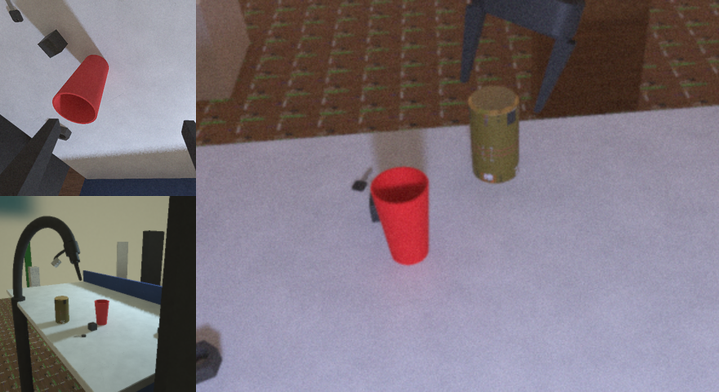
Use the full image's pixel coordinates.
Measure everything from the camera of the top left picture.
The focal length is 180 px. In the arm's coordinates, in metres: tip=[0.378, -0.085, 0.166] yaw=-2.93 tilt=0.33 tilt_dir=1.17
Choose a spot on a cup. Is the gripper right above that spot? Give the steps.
Cup: at (85, 88)
Where the gripper would land: (148, 15)
Error right in the image ≈ -0.071 m
Error up in the image ≈ -0.069 m
Image right, in the arm's axes = (cos(yaw), sin(yaw)) = (cos(-2.93), sin(-2.93)) = (-0.978, -0.210)
Image up, in the arm's axes = (-sin(yaw), cos(yaw)) = (0.210, -0.978)
Move = error right · image right + error up · image up = -0.071 · (-0.978, -0.210) + (-0.069) · (0.210, -0.978) = (0.055, 0.082) m
Goal = tip + move = (0.378, -0.085) + (0.055, 0.082) = (0.433, -0.003) m
Length of the move = √(0.055² + 0.082²) = 0.099 m
Lined up (within 0.02 m)? 0.099 ≥ 0.02, so no
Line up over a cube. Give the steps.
Cube: at (53, 43)
Where the gripper would land: (148, 15)
Error right in the image ≈ -0.143 m
Error up in the image ≈ -0.043 m
Image right, in the arm's axes = (cos(yaw), sin(yaw)) = (cos(-2.93), sin(-2.93)) = (-0.978, -0.210)
Image up, in the arm's axes = (-sin(yaw), cos(yaw)) = (0.210, -0.978)
Move = error right · image right + error up · image up = -0.143 · (-0.978, -0.210) + (-0.043) · (0.210, -0.978) = (0.131, 0.072) m
Goal = tip + move = (0.378, -0.085) + (0.131, 0.072) = (0.509, -0.013) m
Length of the move = √(0.131² + 0.072²) = 0.149 m
Lined up before the move (within 0.02 m)? 0.149 ≥ 0.02, so no
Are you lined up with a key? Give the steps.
Key: at (14, 12)
Where the gripper would land: (148, 15)
Error right in the image ≈ -0.214 m
Error up in the image ≈ -0.010 m
Image right, in the arm's axes = (cos(yaw), sin(yaw)) = (cos(-2.93), sin(-2.93)) = (-0.978, -0.210)
Image up, in the arm's axes = (-sin(yaw), cos(yaw)) = (0.210, -0.978)
Move = error right · image right + error up · image up = -0.214 · (-0.978, -0.210) + (-0.010) · (0.210, -0.978) = (0.207, 0.055) m
Goal = tip + move = (0.378, -0.085) + (0.207, 0.055) = (0.585, -0.030) m
Length of the move = √(0.207² + 0.055²) = 0.214 m
Lined up (within 0.02 m)? 0.214 ≥ 0.02, so no
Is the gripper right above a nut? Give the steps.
Nut: at (66, 133)
Where the gripper would land: (148, 15)
Error right in the image ≈ -0.190 m
Error up in the image ≈ -0.329 m
Image right, in the arm's axes = (cos(yaw), sin(yaw)) = (cos(-2.93), sin(-2.93)) = (-0.978, -0.210)
Image up, in the arm's axes = (-sin(yaw), cos(yaw)) = (0.210, -0.978)
Move = error right · image right + error up · image up = -0.190 · (-0.978, -0.210) + (-0.329) · (0.210, -0.978) = (0.117, 0.362) m
Goal = tip + move = (0.378, -0.085) + (0.117, 0.362) = (0.495, 0.277) m
Length of the move = √(0.117² + 0.362²) = 0.380 m
Lined up (within 0.02 m)? 0.380 ≥ 0.02, so no
